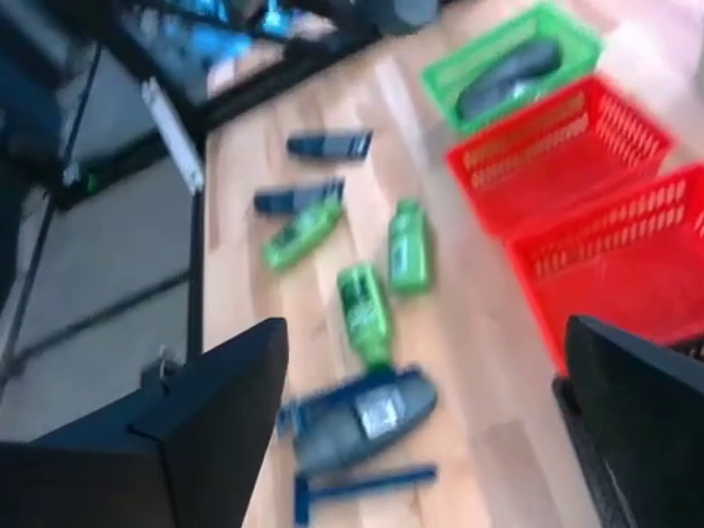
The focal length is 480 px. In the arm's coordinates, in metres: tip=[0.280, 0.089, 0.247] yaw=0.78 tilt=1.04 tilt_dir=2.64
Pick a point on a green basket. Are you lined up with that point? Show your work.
Green basket: pixel (514, 59)
Going straight down, the gripper lands at: (585, 505)
Error right in the picture ≈ 0.025 m (measured in the arm's xy plane; from this camera angle, the point appears left of the landing spot)
Error up in the picture ≈ 0.396 m
Picture right, in the arm's axes = (cos(yaw), sin(yaw)) = (cos(0.78), sin(0.78)) = (0.711, 0.703)
Picture up, in the arm's axes = (-sin(yaw), cos(yaw)) = (-0.703, 0.711)
Move = error right · picture right + error up · picture up = 0.025 · (0.711, 0.703) + 0.396 · (-0.703, 0.711) = (-0.261, 0.299) m
Goal = tip + move = (0.280, 0.089) + (-0.261, 0.299) = (0.019, 0.388) m
Distance to move = √((-0.261)² + 0.299²) = 0.397 m
Lined up (within 0.02 m)? 0.397 ≥ 0.02, so no
